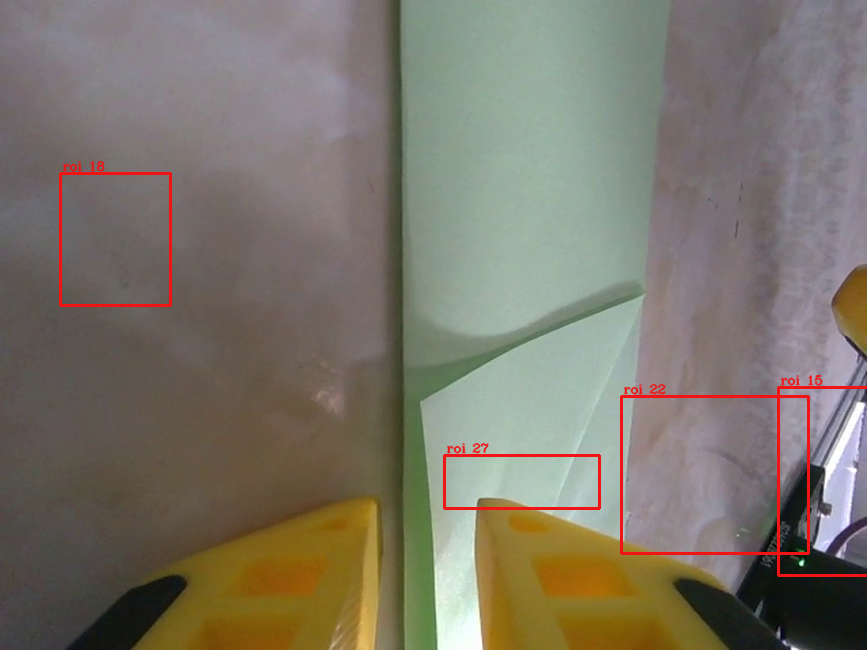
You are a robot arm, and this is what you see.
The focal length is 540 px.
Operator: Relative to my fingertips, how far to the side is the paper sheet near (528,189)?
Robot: 0.021 m to the right
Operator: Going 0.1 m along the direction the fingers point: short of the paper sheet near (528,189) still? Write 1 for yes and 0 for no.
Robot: 0
